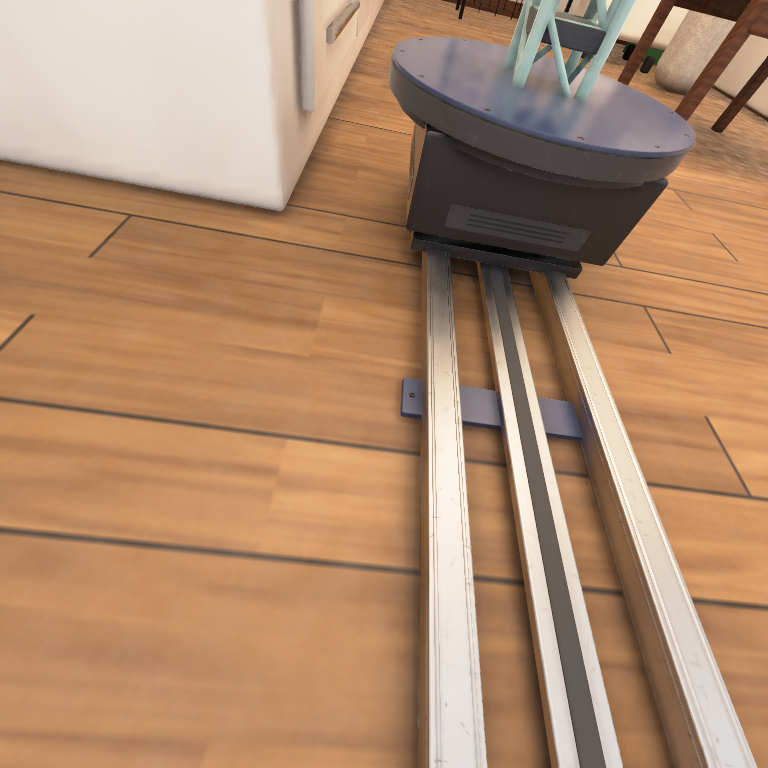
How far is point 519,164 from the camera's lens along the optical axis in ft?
1.46

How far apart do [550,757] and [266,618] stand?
0.26 m

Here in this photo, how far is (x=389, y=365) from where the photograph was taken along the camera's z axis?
49.8cm

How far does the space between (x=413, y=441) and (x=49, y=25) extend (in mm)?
779

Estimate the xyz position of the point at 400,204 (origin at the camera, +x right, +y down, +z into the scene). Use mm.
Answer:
(38, -413, 774)

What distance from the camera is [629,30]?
83.07 inches

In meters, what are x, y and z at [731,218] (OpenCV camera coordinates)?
(1.064, -0.507, 1.031)

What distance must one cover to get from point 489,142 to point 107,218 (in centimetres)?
64.1

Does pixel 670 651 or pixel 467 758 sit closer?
pixel 467 758

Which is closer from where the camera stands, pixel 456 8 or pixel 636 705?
pixel 636 705

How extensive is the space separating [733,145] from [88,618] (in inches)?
101.75

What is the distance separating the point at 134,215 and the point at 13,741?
0.69m

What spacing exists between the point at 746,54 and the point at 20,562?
3850mm

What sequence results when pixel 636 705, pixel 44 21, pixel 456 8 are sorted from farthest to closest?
pixel 456 8, pixel 44 21, pixel 636 705

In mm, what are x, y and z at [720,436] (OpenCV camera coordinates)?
(517, 81, 517)

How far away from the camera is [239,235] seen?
2.033ft

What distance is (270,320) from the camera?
51.3 centimetres

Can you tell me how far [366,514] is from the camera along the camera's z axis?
0.37 metres

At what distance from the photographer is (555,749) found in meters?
0.27

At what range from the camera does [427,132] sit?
1.513 feet

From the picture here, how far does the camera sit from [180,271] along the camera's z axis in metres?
0.54

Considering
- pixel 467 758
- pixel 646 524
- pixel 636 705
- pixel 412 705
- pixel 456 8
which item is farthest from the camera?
pixel 456 8

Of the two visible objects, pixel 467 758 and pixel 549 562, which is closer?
pixel 467 758
